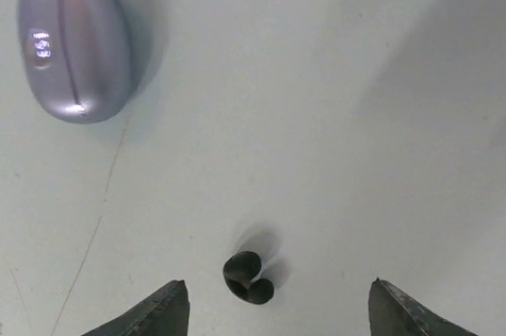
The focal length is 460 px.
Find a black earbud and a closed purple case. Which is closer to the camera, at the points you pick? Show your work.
Black earbud: at (248, 278), depth ~ 21.4 cm
Closed purple case: at (75, 48), depth ~ 18.8 cm
Depths: 18.8 < 21.4
Closer to the camera: closed purple case
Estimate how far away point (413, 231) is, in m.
0.204
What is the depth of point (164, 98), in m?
0.212
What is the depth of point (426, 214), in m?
0.201
